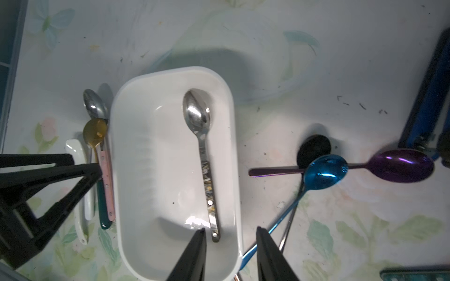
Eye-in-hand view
Operator: how far do I still have to push forward to be even with the blue spoon at (325, 172)
Roughly is fine.
Robot: 101 mm
Operator: how much do we translate the arm in the plane perpendicular to the gripper's axis to target the silver spoon at (196, 110)
Roughly is fine.
Robot: Left 43 mm; up 27 mm
Operator: Is the big steel spoon at (402, 165) less than 600 mm from the gripper's fingertips? Write 1 for yes and 0 for no.
Robot: 1
Operator: Report the depth value at the silver spoon at (196, 110). Roughly is fine.
Robot: 222 mm
Operator: What lateral correction lines the TCP up with the blue spoon at (325, 172)? Roughly is fine.
Robot: Right 125 mm
